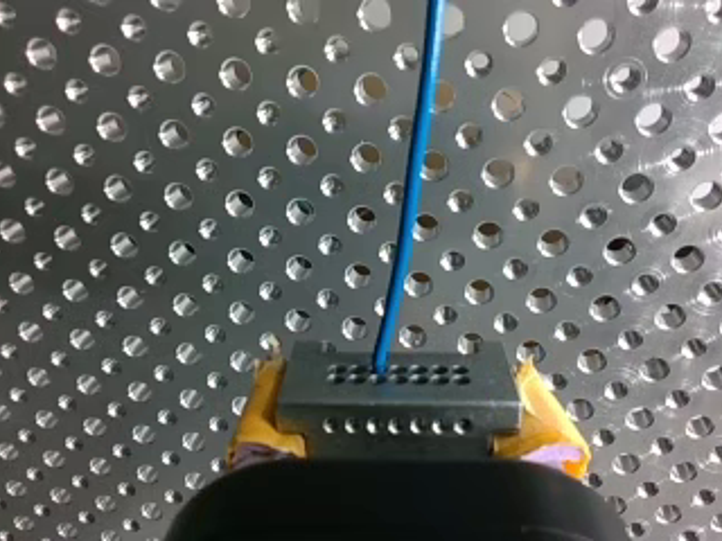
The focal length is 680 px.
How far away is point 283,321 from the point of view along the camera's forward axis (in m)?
0.237

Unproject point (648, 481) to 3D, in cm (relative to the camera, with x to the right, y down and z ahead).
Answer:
(10.4, 7.6, 24.0)

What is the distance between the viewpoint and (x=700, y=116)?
0.187 m

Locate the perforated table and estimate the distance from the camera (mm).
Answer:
[77, 226], 234 mm

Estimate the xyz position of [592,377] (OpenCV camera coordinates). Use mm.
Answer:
(78, 36, 226)

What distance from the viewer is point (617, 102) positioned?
0.189 meters

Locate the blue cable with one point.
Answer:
[411,192]

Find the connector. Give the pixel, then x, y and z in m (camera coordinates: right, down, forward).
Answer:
(400,391), at (0.007, 0.021, 0.114)

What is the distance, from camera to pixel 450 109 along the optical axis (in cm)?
19.8

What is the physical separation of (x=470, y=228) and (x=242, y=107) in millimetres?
79

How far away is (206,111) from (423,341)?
4.04 inches

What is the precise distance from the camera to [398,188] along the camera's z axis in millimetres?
212

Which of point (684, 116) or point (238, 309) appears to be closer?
point (684, 116)

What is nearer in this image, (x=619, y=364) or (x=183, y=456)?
(x=619, y=364)

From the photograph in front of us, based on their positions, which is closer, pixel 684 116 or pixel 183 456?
pixel 684 116

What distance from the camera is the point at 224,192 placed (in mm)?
220

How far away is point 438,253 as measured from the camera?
0.216 metres

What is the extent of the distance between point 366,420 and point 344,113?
11.6 cm

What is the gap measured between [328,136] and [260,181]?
0.089 ft

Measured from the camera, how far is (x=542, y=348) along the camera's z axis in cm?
22.7
